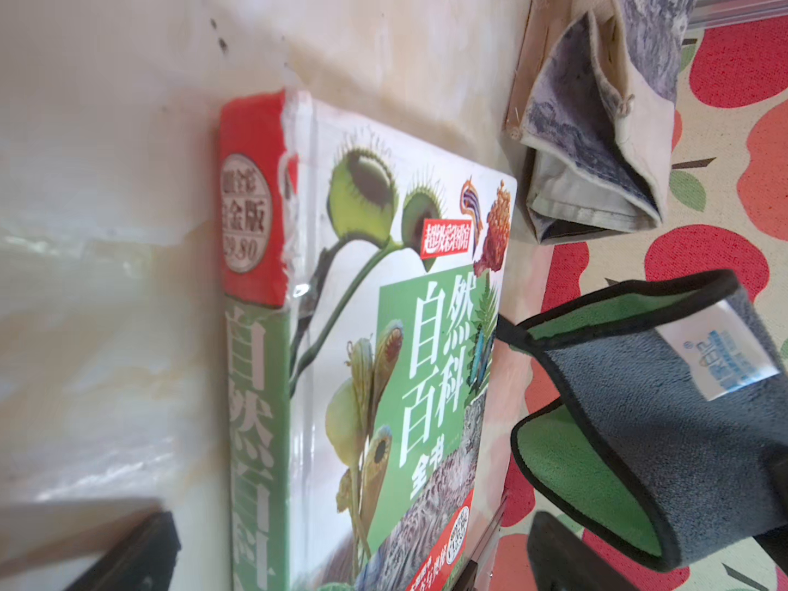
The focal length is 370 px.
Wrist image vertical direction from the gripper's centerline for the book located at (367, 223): up
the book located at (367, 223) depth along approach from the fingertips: 36 millimeters
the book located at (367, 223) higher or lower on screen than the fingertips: higher
